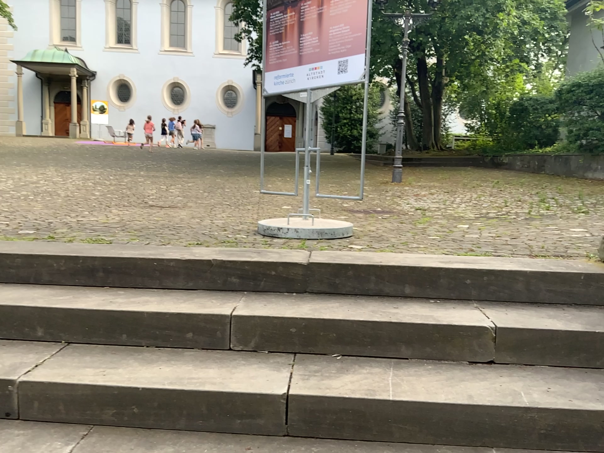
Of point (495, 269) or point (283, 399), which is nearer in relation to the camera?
point (283, 399)

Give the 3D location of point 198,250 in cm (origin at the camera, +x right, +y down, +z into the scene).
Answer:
(-48, 11, 247)

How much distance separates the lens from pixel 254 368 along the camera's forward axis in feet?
5.91

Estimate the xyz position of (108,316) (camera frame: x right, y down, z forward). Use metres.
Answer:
(-0.74, 0.35, 1.99)

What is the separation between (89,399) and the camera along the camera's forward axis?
5.42 ft

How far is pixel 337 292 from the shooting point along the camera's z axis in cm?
213

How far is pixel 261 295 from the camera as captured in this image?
211cm

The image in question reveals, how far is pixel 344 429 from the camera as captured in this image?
1.62 m

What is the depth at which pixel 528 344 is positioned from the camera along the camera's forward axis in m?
1.86

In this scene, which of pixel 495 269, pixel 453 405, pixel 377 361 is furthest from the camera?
pixel 495 269

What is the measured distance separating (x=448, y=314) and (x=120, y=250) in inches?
60.5

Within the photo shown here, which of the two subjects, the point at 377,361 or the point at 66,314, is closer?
the point at 377,361

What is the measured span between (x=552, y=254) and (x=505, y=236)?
0.49 metres

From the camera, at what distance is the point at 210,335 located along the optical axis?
1.94 meters

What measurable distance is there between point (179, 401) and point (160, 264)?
84 cm

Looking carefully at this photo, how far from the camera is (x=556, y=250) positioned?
9.06 feet

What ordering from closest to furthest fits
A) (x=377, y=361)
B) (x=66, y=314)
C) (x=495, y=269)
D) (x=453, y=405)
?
(x=453, y=405)
(x=377, y=361)
(x=66, y=314)
(x=495, y=269)

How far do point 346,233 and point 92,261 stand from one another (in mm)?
1369

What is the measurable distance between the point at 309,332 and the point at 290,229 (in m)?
1.11

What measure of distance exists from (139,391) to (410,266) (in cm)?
130

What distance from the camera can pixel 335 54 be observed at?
3062 millimetres

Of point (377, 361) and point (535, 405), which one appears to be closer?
point (535, 405)

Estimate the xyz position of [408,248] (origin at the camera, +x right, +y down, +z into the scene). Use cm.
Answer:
(59, 11, 267)
